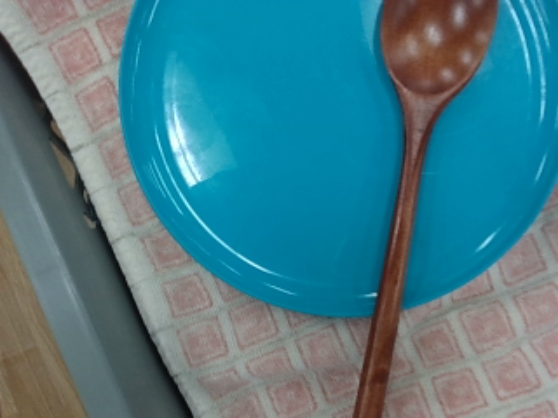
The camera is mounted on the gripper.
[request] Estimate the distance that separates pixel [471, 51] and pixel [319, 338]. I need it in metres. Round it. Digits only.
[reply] 0.13
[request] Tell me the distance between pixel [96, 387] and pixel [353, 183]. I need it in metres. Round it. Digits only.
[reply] 0.13
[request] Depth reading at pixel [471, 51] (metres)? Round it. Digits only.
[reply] 0.19
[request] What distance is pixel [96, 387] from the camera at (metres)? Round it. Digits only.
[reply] 0.20
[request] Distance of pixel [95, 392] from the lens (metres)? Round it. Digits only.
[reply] 0.20
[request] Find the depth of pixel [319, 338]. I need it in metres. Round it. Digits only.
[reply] 0.22
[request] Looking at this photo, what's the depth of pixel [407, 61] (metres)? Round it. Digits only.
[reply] 0.20
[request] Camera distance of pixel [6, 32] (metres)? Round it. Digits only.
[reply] 0.21
